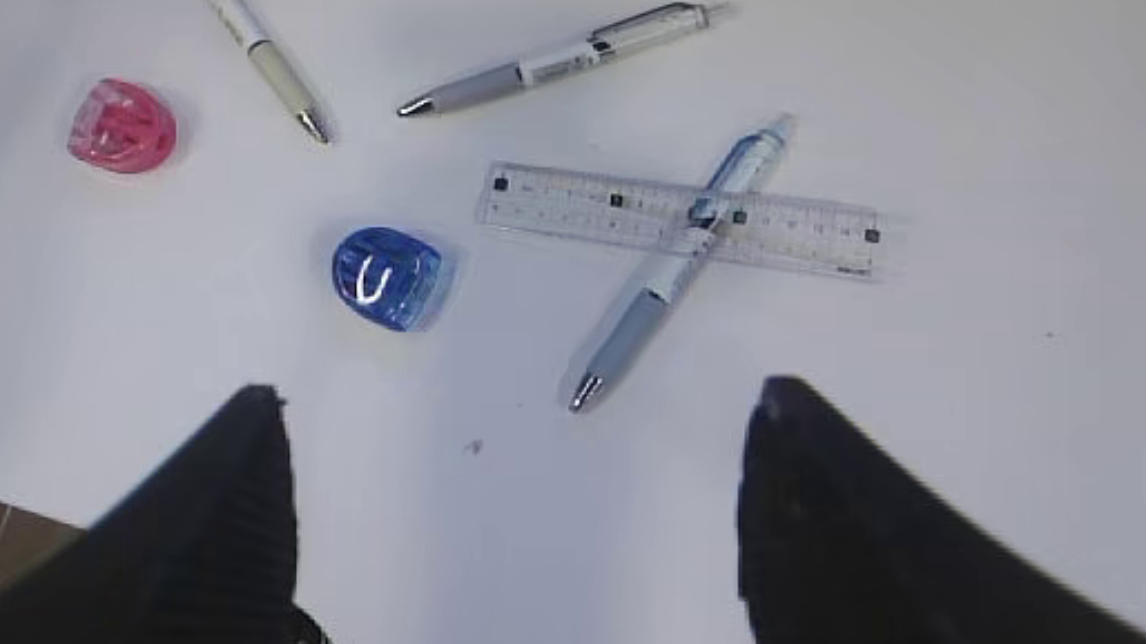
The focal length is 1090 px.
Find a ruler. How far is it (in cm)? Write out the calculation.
Pixel: (770, 230)
Edges: (482, 191), (884, 246)
Apparent span = sqrt((884 - 482)**2 + (246 - 191)**2) = 406 px
Physical span ~ 16.2 cm
Distance = focal length * physical span / apparent span = 1090 * 16.2 / 406 = 43.5 cm
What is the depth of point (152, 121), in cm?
46.6
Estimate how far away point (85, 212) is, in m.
0.474
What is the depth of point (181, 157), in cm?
47.7
